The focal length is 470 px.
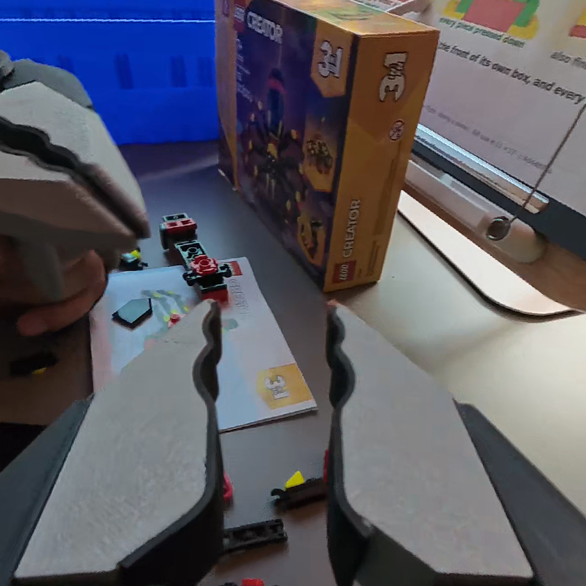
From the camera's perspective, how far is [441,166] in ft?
0.93

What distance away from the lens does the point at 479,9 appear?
293 millimetres

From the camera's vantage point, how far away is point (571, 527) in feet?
0.22

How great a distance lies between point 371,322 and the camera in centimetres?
28.3

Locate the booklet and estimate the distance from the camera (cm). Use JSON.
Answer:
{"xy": [249, 372], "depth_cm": 23.9}

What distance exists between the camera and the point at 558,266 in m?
0.23

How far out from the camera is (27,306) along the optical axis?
26.4cm
